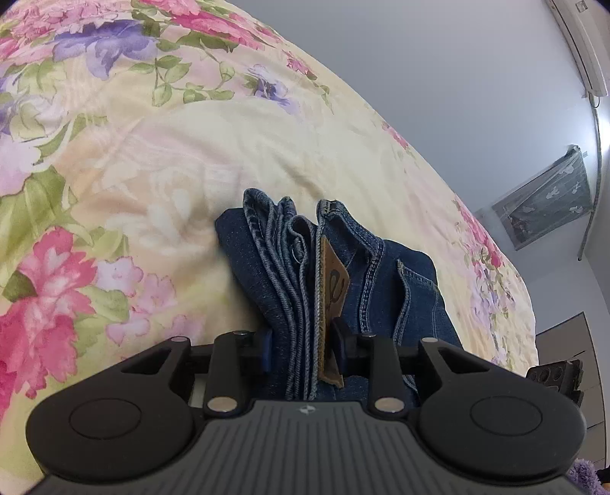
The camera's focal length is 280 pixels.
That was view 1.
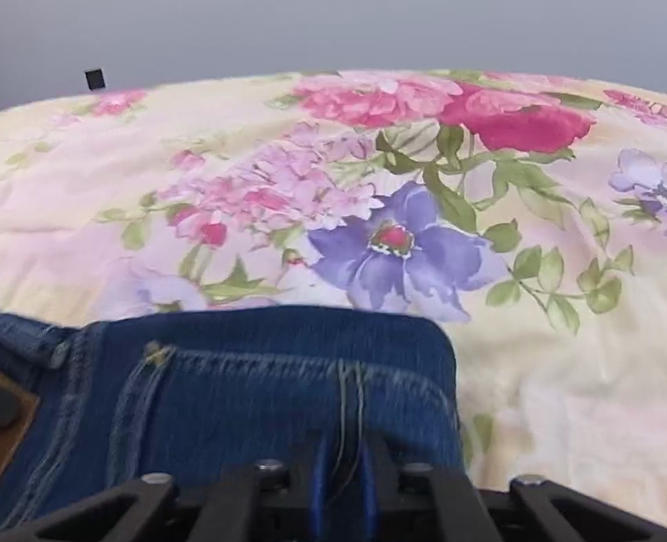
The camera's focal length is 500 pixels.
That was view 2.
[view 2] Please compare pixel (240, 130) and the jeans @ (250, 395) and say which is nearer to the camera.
The nearer one is the jeans @ (250, 395).

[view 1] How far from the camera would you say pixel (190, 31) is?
223 mm from the camera.

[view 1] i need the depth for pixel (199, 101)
Somewhere near 193 mm.

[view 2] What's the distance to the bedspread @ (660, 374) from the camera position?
213 mm from the camera.

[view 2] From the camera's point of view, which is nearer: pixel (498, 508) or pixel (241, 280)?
Pixel (498, 508) is closer.

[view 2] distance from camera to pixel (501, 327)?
Maybe 250 mm.

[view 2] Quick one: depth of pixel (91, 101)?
Its depth is about 597 mm.

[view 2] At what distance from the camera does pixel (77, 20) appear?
Pixel (77, 20) sits about 1682 mm away.

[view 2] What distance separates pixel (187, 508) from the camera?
Close to 79 mm.

